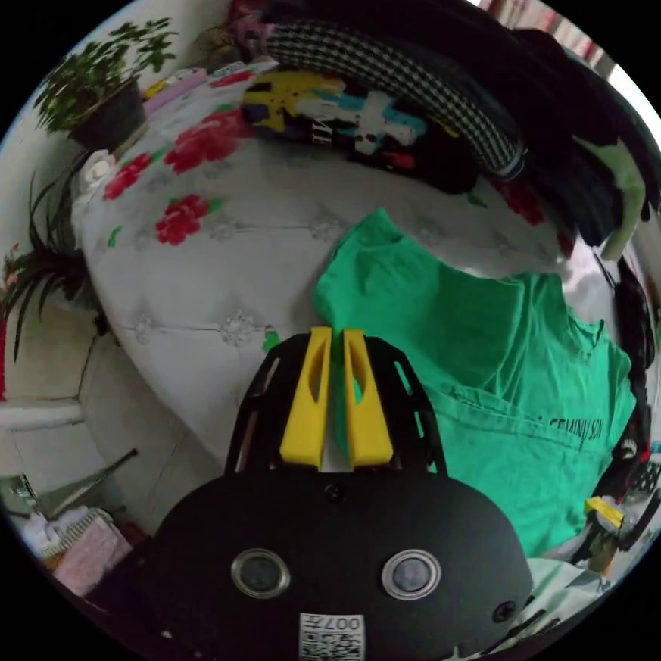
Question: What's the range from the camera to the surface at [353, 184]? Answer in millimeters. Digits only.
Answer: 238

Question: What's the camera-distance offset of the surface at [307, 267] beyond the surface at [342, 507]? Answer in millimeters. Digits only.
Answer: 173

Question: What is the distance between the camera and the surface at [454, 260]? Answer in millimeters. Digits only.
Answer: 223

